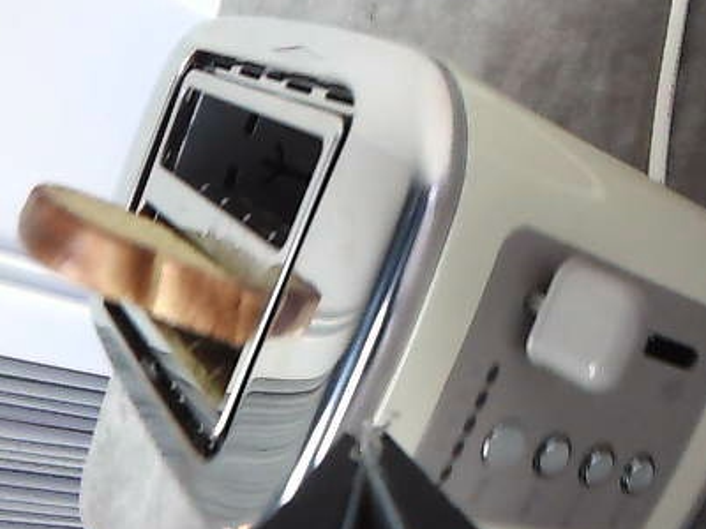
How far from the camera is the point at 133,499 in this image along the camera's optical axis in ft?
1.001

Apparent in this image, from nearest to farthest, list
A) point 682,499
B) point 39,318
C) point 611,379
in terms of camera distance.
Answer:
point 611,379 → point 682,499 → point 39,318

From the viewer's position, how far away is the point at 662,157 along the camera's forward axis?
0.356m

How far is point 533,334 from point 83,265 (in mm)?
133

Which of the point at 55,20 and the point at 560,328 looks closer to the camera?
the point at 560,328

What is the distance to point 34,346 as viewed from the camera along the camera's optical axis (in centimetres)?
113.1

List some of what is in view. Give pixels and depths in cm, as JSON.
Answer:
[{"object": "toaster", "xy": [542, 316], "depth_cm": 20.5}, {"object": "slice", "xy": [168, 272], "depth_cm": 24.5}]

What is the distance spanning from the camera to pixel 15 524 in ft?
3.617

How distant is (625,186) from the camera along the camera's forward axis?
0.236 meters

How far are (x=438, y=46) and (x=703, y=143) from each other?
0.237m

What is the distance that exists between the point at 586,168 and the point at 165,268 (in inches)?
5.06

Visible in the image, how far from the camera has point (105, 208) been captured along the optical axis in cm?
27.2

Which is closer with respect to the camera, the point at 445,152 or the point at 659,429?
the point at 445,152

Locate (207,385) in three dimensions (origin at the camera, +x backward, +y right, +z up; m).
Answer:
(-0.260, -0.048, -0.040)

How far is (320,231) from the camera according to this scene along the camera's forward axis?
0.737 ft

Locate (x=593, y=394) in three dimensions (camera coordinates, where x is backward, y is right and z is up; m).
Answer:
(-0.230, 0.071, -0.038)

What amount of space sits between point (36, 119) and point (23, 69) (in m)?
0.063

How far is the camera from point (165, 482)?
279mm
